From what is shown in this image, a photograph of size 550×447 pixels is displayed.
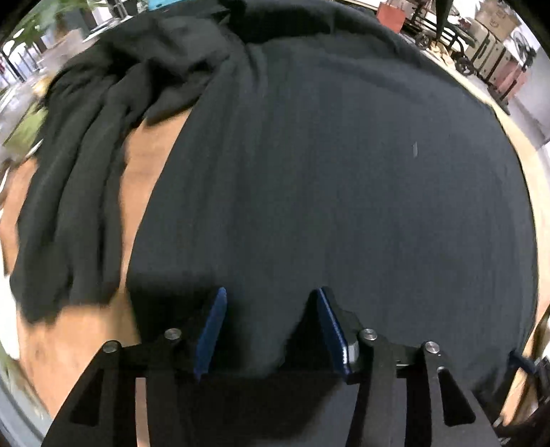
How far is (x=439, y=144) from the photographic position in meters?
0.150

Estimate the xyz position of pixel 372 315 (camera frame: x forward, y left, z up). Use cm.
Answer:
(11.2, -5.7, -5.3)

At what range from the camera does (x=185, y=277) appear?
0.121m

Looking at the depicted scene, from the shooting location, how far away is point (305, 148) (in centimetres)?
14.6

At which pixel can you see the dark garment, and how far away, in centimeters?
(327, 190), 13.6 centimeters

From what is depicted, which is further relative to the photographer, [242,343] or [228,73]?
[228,73]

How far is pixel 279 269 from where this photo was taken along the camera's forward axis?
0.123 m

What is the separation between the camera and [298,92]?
16.5 cm

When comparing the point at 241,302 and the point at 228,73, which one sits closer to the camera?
the point at 241,302

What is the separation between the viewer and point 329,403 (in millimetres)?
95

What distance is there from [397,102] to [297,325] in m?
0.209

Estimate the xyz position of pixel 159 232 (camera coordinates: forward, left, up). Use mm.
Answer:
(129, 75, -6)

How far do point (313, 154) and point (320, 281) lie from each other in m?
0.084

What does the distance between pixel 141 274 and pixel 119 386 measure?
0.296ft

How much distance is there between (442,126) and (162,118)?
26.9 cm

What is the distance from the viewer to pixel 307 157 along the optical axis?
144mm

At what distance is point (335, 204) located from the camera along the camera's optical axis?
13.4cm

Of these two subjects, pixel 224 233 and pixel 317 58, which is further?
pixel 317 58
